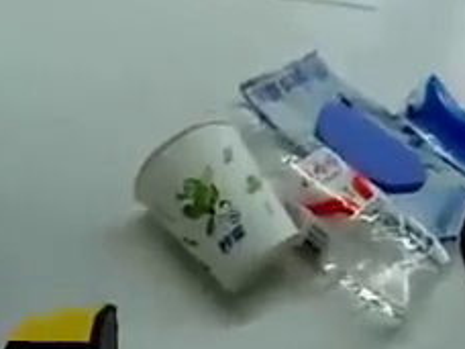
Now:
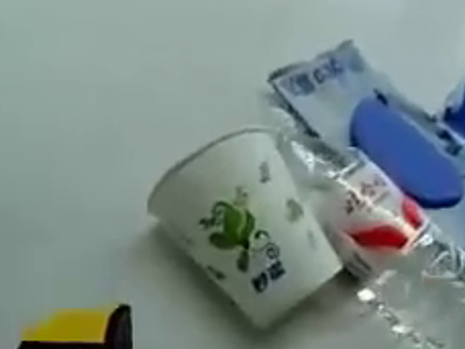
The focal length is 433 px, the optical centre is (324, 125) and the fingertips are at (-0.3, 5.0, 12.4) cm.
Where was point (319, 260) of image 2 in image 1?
[275, 223]
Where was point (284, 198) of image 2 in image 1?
[245, 175]
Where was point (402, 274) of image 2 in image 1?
[361, 245]
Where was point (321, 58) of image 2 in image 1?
[287, 68]
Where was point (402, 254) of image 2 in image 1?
[355, 222]
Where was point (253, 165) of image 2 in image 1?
[218, 150]
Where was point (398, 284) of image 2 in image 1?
[359, 256]
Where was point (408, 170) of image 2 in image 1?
[370, 161]
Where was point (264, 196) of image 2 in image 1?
[227, 174]
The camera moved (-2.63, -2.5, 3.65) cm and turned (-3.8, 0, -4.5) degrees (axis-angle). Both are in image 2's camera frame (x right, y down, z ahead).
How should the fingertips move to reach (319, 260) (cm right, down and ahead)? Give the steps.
Same point in image 1: (275, 223)
Lens distortion: small
Without the rotation = (275, 223) rotated by (3.8, 0, 4.5) degrees = (269, 189)
Shift in y = 189 - 260 = -71 px
Pixels from centre = 189 - 125 = 64 px
Depth = (focal length * move down - pixels from centre * move ahead) / shift = (433 * (-2.5) - 64 * 3.65) / (-71) = (-1082.5 - 233.6) / (-71) = -1316.1 / (-71) = 18.5 cm
Right of the camera = (x - centre x) * depth / focal length = (319 - 324) * 18.5 / 433 = -0.2 cm
Down from the camera = (y - centre y) * depth / focal length = (260 - 125) * 18.5 / 433 = 5.8 cm
Offset = (right, down, depth) - fingertips = (-0.2, 5.8, 18.5) - (-0.3, 5.0, 12.4) = (0.1, 0.8, 6.1) cm
Would the fingertips close on that exact spot? no
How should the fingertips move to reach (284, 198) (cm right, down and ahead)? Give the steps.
Same point in image 1: (245, 175)
Lens distortion: small
Without the rotation = (245, 175) rotated by (3.8, 0, 4.5) degrees = (243, 140)
Shift in y = 140 - 198 = -58 px
Pixels from centre = 140 - 125 = 15 px
Depth = (focal length * move down - pixels from centre * move ahead) / shift = (433 * (-2.5) - 15 * 3.65) / (-58) = (-1082.5 - 54.75) / (-58) = -1137.25 / (-58) = 19.6 cm
Right of the camera = (x - centre x) * depth / focal length = (284 - 324) * 19.6 / 433 = -1.8 cm
Down from the camera = (y - centre y) * depth / focal length = (198 - 125) * 19.6 / 433 = 3.3 cm
Offset = (right, down, depth) - fingertips = (-1.8, 3.3, 19.6) - (-0.3, 5.0, 12.4) = (-1.5, -1.7, 7.2) cm
Would the fingertips close on that exact spot? no
